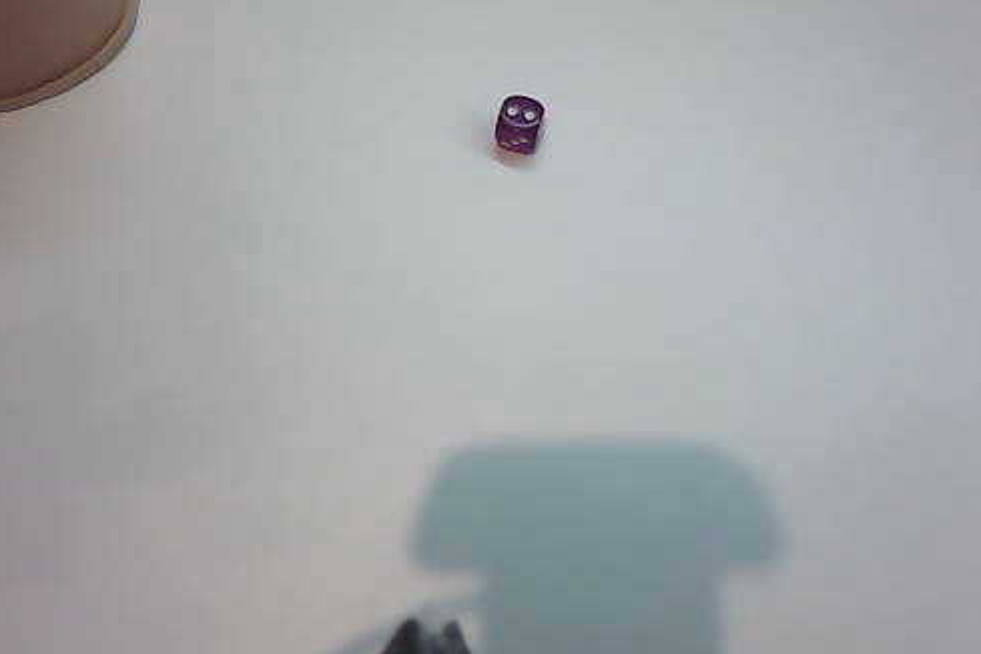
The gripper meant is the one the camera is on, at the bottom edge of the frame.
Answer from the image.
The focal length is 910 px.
fingertip advance needed to reach the tiny dark purple die at pixel (518, 121) (inches): 6.8
